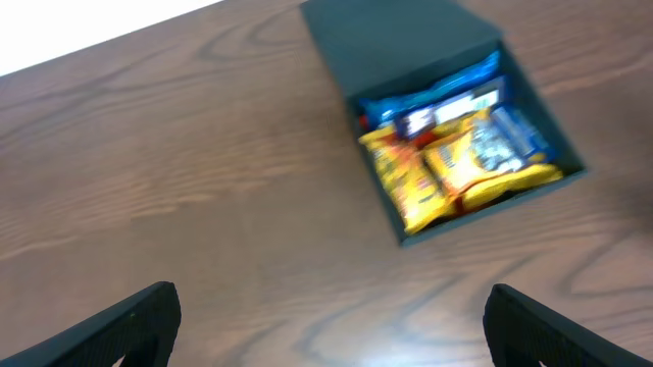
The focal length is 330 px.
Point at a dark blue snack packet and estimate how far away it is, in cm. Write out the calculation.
Location: (384, 110)
Edges: (368, 114), (498, 68)
Size in the image = √((498 - 368)² + (114 - 68)²) = 138 px
Real size ≈ 16.7 cm
Distance from the camera = focal length × real size / size in the image = 330 × 16.7 / 138 = 39.9 cm
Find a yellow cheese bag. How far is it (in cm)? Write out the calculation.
Location: (422, 204)
Edges: (383, 129), (430, 222)
Size in the image = √((430 - 383)² + (222 - 129)²) = 104 px
Real size ≈ 11.8 cm
Distance from the camera = focal length × real size / size in the image = 330 × 11.8 / 104 = 37.4 cm
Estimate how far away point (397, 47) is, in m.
0.424
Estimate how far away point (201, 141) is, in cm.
50.1
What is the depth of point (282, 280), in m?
0.423
